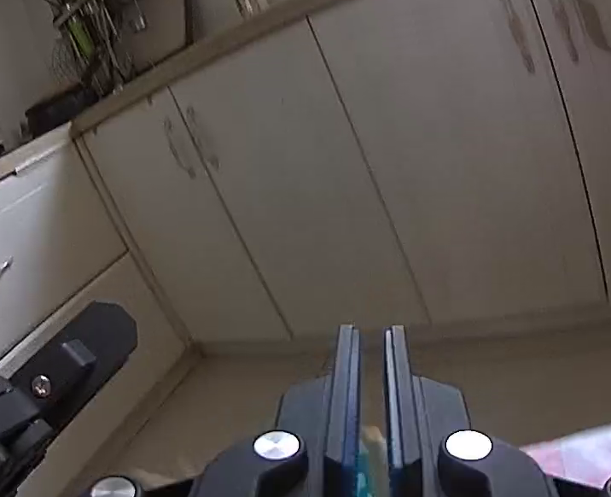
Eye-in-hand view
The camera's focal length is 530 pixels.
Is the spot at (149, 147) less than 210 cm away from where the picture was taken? yep
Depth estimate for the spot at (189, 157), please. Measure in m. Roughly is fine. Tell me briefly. The distance between the lens and the spot at (189, 157) is 1.14 m.
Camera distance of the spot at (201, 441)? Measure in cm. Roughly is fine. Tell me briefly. Along the camera's viewing axis, the spot at (201, 441) is 119 cm out.
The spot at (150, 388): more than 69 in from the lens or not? nope
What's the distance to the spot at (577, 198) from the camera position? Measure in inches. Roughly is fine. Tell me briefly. The distance between the lens and the spot at (577, 198) is 32 in.
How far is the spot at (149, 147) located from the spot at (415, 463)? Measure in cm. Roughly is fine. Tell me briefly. The straight-line distance between the spot at (149, 147) and the spot at (415, 463) is 120 cm.
